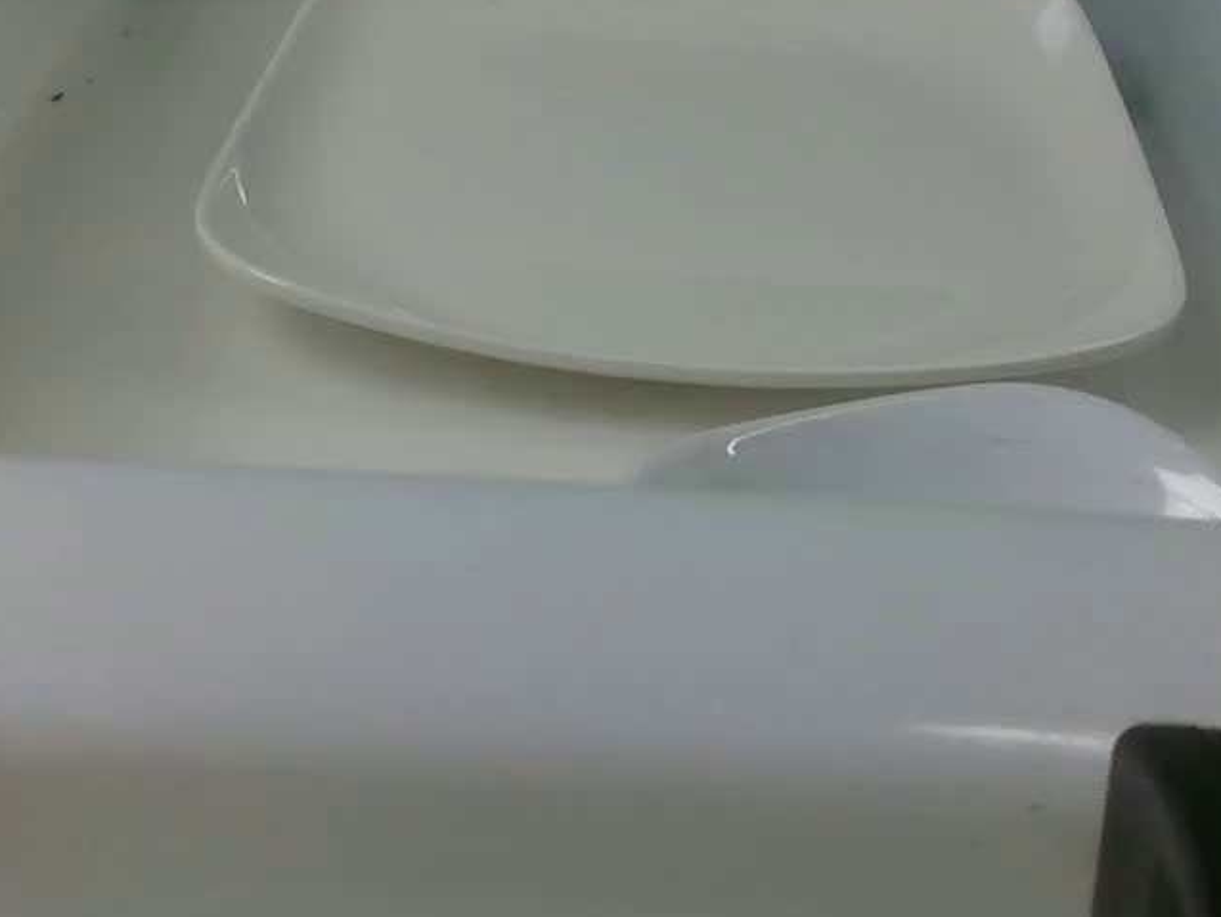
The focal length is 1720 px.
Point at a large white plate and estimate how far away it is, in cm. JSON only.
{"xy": [688, 169], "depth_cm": 45.7}
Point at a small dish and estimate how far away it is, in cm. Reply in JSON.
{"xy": [1009, 443], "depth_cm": 32.5}
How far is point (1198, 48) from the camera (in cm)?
48.0
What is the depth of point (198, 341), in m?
0.407
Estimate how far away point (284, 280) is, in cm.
39.8
